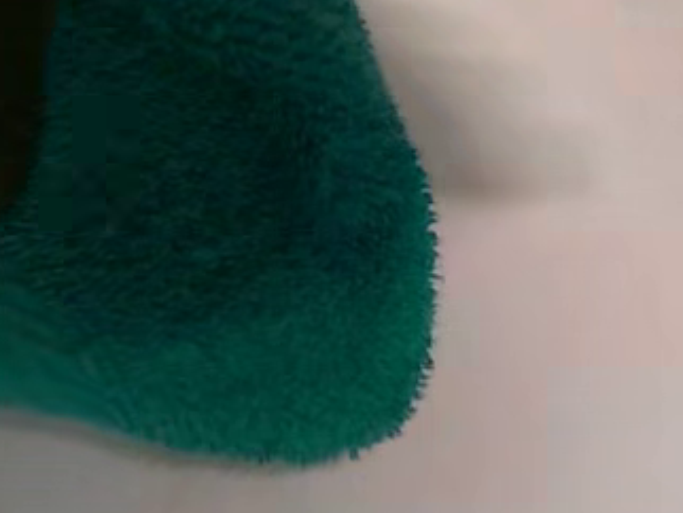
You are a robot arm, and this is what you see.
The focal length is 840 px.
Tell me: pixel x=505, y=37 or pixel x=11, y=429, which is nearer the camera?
pixel x=11, y=429
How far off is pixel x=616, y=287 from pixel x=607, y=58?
10 cm
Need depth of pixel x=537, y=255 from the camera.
24 cm
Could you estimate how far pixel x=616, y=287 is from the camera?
26 cm
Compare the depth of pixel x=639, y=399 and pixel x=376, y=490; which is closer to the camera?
pixel x=376, y=490
